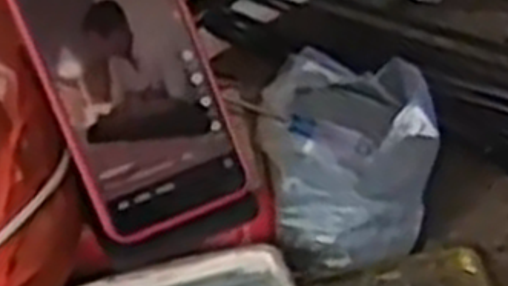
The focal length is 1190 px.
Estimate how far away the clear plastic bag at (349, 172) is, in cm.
65.4
